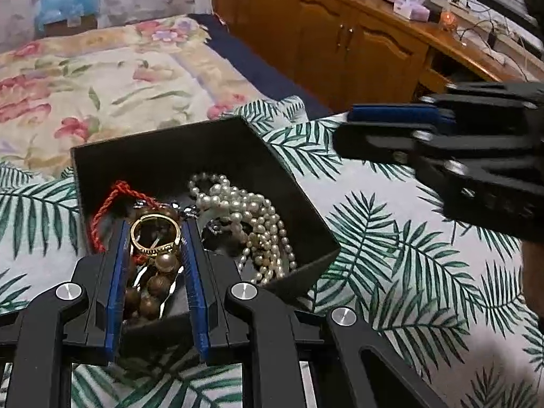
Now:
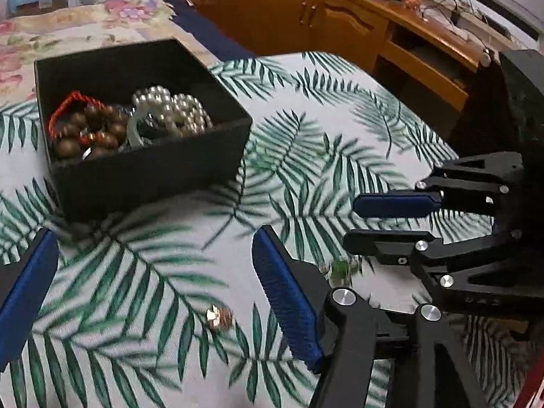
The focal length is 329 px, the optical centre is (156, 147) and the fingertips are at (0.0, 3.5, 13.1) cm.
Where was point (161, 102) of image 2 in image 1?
[228, 207]
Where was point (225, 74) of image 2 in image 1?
[288, 145]
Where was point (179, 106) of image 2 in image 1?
[249, 211]
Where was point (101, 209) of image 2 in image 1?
[160, 343]
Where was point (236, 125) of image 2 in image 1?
[319, 261]
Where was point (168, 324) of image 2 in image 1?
out of view
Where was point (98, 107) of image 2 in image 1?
[149, 204]
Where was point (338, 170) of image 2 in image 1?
[407, 267]
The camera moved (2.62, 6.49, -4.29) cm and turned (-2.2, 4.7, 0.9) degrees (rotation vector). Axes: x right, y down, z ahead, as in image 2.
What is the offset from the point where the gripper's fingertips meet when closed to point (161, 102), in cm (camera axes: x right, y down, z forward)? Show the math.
Same point in image 1: (228, 207)
Lens distortion: small
Without the rotation = (228, 207) rotated by (2.2, -4.7, -0.9) degrees = (201, 192)
Disparity in y = 192 − 102 = 90 px
Pixels from centre = 192 − 147 = 45 px
Depth = (focal length × move down − pixels from centre × move ahead) ÷ disparity = (329 × 6.49 − 45 × (-4.29)) ÷ 90 = (2135.21 − (-193.05)) ÷ 90 = 2328.26 ÷ 90 = 25.9 cm
Right of the camera = (x − centre x) × depth ÷ focal length = (161 − 156) × 25.9 ÷ 329 = 0.4 cm
Down from the camera = (y − centre y) × depth ÷ focal length = (102 − 147) × 25.9 ÷ 329 = -3.5 cm
Offset = (right, down, depth) − fingertips = (0.4, -3.5, 25.9) − (0.0, 3.5, 13.1) = (0.4, -7.0, 12.8) cm
Would the fingertips close on that exact spot? no
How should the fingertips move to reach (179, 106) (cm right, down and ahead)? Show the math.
Same point in image 1: (249, 211)
Lens distortion: small
Without the rotation = (249, 211) rotated by (2.2, -4.7, -0.9) degrees = (221, 196)
Disparity in y = 196 − 106 = 90 px
Pixels from centre = 196 − 147 = 49 px
Depth = (focal length × move down − pixels from centre × move ahead) ÷ disparity = (329 × 6.49 − 49 × (-4.29)) ÷ 90 = (2135.21 − (-210.21)) ÷ 90 = 2345.42 ÷ 90 = 26.1 cm
Right of the camera = (x − centre x) × depth ÷ focal length = (179 − 156) × 26.1 ÷ 329 = 1.8 cm
Down from the camera = (y − centre y) × depth ÷ focal length = (106 − 147) × 26.1 ÷ 329 = -3.3 cm
Offset = (right, down, depth) − fingertips = (1.8, -3.3, 26.1) − (0.0, 3.5, 13.1) = (1.8, -6.8, 13.0) cm
Would the fingertips close on that exact spot? no
